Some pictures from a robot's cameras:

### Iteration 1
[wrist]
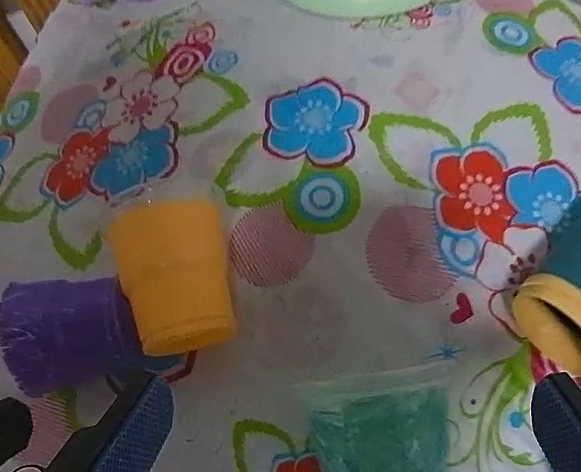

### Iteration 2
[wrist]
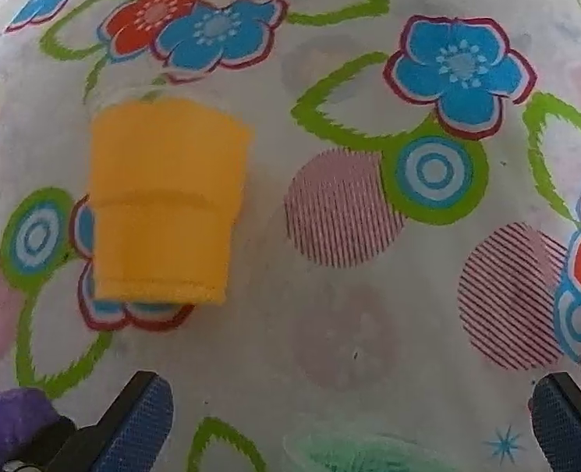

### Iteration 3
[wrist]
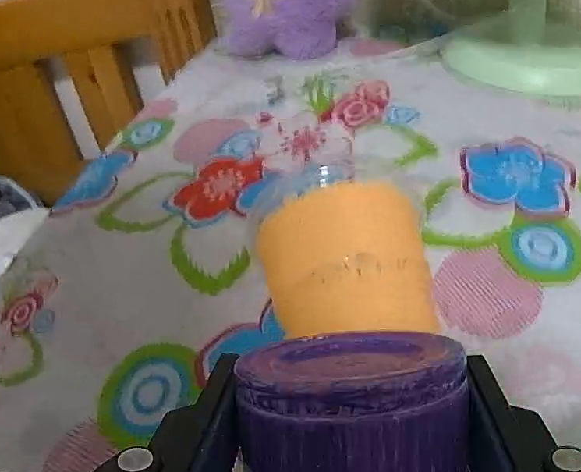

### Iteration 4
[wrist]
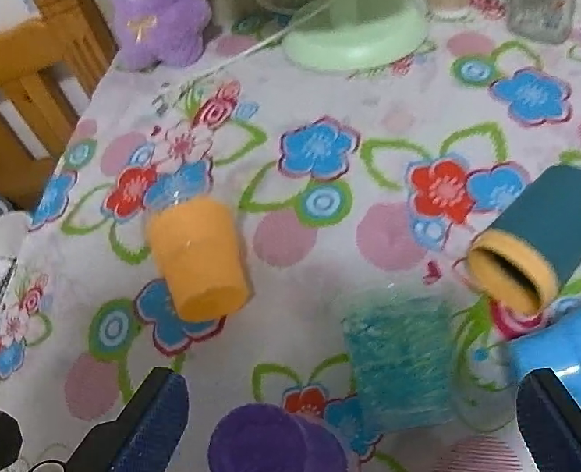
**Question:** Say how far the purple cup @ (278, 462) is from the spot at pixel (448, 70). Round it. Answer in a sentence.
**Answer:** Between the purple cup @ (278, 462) and the spot at pixel (448, 70), the distance is 42 centimetres.

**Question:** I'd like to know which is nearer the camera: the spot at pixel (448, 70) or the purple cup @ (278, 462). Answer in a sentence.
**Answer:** Checking the spot at pixel (448, 70) against the purple cup @ (278, 462), the one with less depth is the purple cup @ (278, 462).

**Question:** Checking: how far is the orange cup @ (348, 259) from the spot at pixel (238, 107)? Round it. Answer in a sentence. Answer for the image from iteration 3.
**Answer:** The 3D distance between the orange cup @ (348, 259) and the spot at pixel (238, 107) comes to 27 centimetres.

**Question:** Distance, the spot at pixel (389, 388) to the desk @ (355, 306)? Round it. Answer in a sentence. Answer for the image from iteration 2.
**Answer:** The distance from the spot at pixel (389, 388) to the desk @ (355, 306) is 4 centimetres.

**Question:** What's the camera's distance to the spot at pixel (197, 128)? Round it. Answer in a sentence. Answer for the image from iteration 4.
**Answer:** Relative to the camera, the spot at pixel (197, 128) sits at a depth of 50 centimetres.

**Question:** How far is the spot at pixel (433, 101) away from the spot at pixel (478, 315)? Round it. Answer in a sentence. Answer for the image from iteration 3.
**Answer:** The estimated distance from the spot at pixel (478, 315) to the spot at pixel (433, 101) is 21 centimetres.

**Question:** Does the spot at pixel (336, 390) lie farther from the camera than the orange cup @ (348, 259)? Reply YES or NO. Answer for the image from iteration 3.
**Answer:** NO.

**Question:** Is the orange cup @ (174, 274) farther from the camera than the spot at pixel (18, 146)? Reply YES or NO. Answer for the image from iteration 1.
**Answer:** NO.

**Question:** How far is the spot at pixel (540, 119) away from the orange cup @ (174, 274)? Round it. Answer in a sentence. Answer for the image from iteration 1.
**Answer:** Taking depth into account, the spot at pixel (540, 119) and the orange cup @ (174, 274) are 27 centimetres apart.

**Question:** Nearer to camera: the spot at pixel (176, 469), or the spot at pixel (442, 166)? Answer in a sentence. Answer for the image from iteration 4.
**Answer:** Between the spot at pixel (176, 469) and the spot at pixel (442, 166), the one more in the foreground is the spot at pixel (176, 469).

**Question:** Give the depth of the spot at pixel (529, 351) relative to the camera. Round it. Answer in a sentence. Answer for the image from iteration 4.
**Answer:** The camera is separated from the spot at pixel (529, 351) by 24 centimetres.

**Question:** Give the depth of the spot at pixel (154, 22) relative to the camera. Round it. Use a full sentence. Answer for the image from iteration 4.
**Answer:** The distance from the camera to the spot at pixel (154, 22) comes out to 54 centimetres.

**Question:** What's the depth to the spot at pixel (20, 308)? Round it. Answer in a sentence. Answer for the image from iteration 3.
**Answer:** As far as I can tell, the spot at pixel (20, 308) is 26 centimetres from the camera.

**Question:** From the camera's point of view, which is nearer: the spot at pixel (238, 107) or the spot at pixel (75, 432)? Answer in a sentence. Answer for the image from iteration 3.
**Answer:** Of the two, the spot at pixel (238, 107) and the spot at pixel (75, 432), the one nearest the camera is the spot at pixel (75, 432).

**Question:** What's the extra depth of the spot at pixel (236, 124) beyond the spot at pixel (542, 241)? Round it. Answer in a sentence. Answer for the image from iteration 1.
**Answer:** Relative to the camera, the spot at pixel (236, 124) is deeper than the spot at pixel (542, 241) by 8 centimetres.

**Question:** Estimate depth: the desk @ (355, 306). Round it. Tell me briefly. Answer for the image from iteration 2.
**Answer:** The desk @ (355, 306) is at a depth of 20 centimetres.

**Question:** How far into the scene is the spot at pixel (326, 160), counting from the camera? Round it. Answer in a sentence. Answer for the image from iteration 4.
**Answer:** The estimated depth of the spot at pixel (326, 160) from the camera is 43 centimetres.

